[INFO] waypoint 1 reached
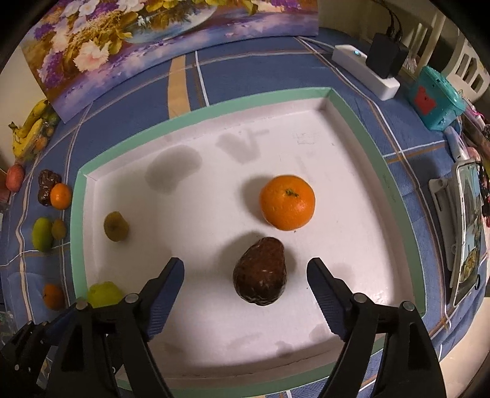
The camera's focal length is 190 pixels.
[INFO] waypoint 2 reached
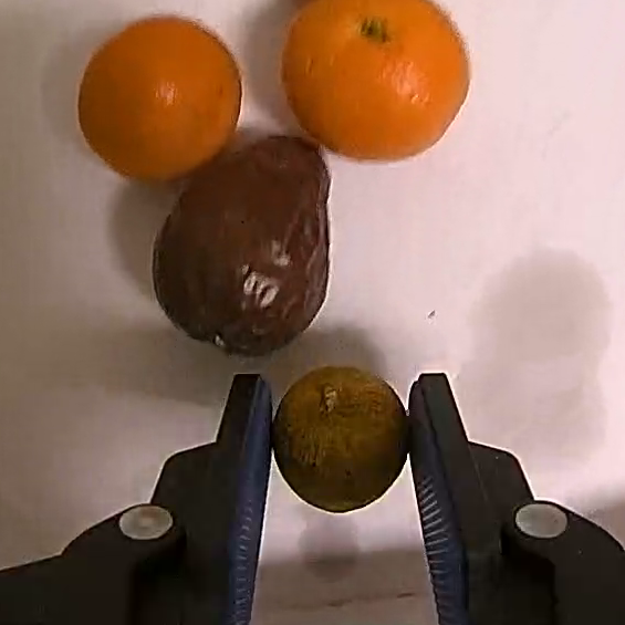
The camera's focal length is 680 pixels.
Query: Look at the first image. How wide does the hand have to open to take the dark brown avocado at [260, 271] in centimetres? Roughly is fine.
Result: I'd put it at 3 cm.
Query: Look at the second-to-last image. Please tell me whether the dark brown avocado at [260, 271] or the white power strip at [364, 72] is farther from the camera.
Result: Probably the white power strip.
